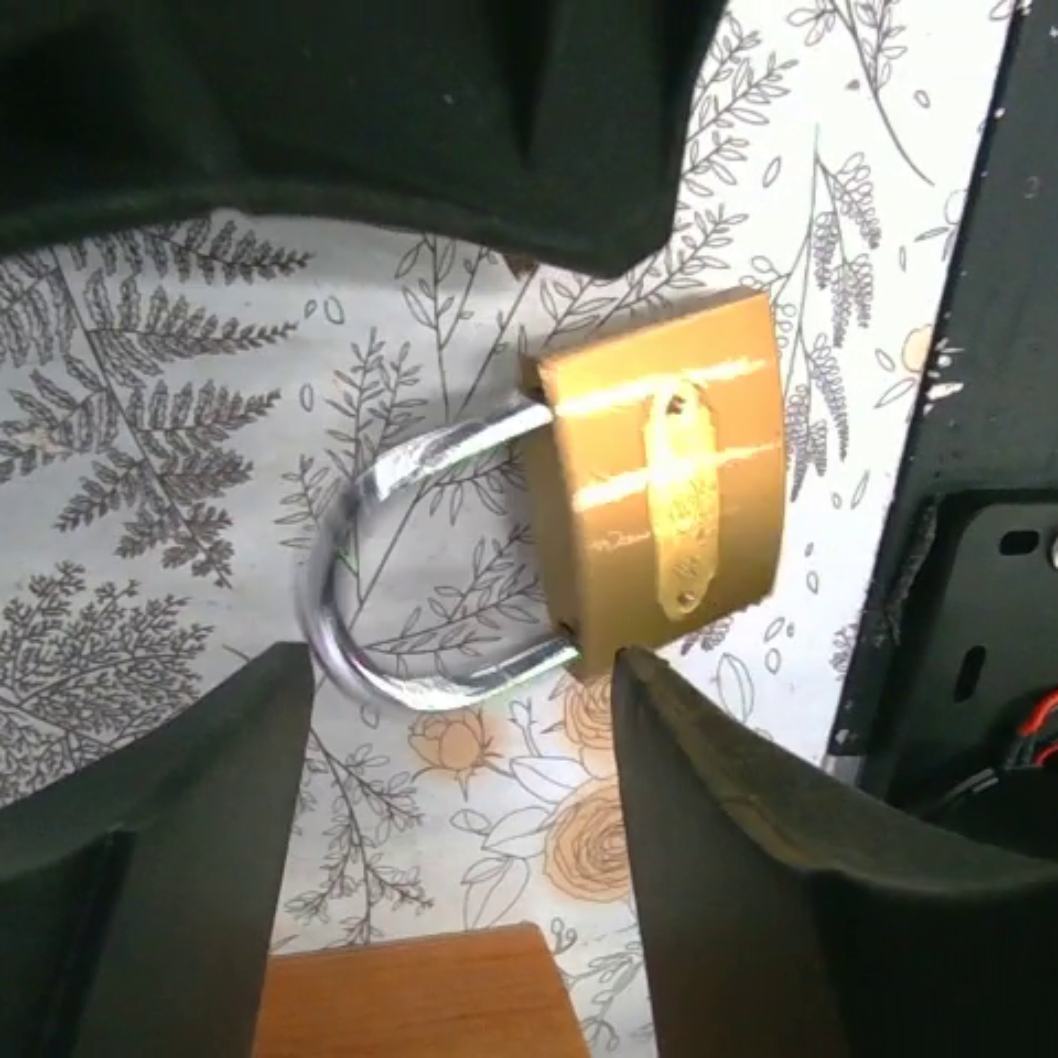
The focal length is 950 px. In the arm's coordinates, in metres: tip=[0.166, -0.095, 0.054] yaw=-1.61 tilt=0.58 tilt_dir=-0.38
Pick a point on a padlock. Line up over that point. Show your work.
Padlock: at (642, 417)
Spot straight below the gripper: (410, 554)
Gap right in the image ≈ 0.040 m
Gap up in the image ≈ 0.031 m
Image right, in the arm's axes = (cos(yaw), sin(yaw)) = (cos(-1.61), sin(-1.61)) = (-0.039, -0.999)
Image up, in the arm's axes = (-sin(yaw), cos(yaw)) = (0.999, -0.039)
Move = gap right × image right + gap up × image up = 0.040 × (-0.039, -0.999) + 0.031 × (0.999, -0.039) = (0.029, -0.041) m
Goal = tip + move = (0.166, -0.095) + (0.029, -0.041) = (0.195, -0.136) m
Distance to move = √(0.029² + (-0.041)²) = 0.050 m
Lined up already (within 0.02 m)? 0.050 ≥ 0.02, so no
